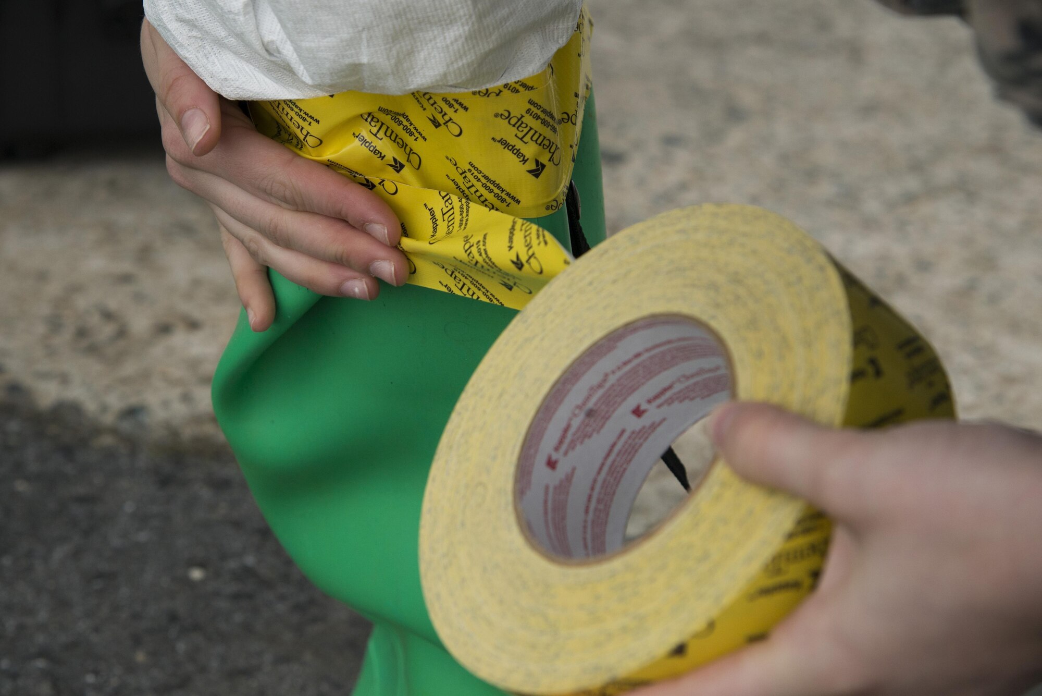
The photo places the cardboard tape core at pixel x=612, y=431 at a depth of forty-one centimetres.
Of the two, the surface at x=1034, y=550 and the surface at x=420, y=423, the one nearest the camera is the surface at x=1034, y=550.
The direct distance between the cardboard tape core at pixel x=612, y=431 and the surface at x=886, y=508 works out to twelve centimetres.
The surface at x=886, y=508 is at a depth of thirty centimetres.
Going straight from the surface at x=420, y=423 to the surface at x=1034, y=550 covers twenty-one centimetres.
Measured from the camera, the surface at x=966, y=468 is thirty centimetres away.
